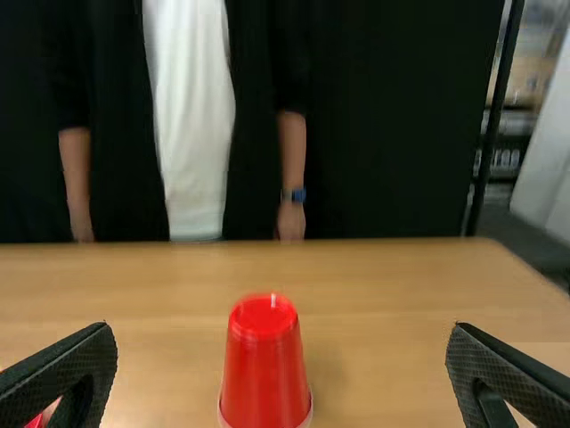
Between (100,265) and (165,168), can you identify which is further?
(165,168)

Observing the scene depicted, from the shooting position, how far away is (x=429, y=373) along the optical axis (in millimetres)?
394

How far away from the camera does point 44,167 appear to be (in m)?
0.743

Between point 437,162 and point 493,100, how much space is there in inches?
12.10

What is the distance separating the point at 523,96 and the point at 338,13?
202.4cm

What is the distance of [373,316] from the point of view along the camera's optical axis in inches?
19.12

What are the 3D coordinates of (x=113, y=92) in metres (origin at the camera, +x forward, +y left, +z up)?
(0.632, 0.305, 0.227)

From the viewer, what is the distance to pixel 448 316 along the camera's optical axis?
19.03 inches

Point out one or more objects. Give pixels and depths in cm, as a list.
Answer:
- dark upright pole [496,107]: 96.4 cm

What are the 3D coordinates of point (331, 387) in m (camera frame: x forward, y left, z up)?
(0.377, -0.058, -0.189)

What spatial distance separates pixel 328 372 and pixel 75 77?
73.2 centimetres

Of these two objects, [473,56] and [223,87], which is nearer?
[223,87]

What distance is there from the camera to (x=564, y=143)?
200.7 centimetres

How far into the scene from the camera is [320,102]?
76.3 centimetres

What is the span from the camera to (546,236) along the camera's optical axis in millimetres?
1689

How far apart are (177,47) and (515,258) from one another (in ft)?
2.385

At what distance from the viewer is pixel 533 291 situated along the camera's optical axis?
0.540 m

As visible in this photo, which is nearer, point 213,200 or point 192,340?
point 192,340
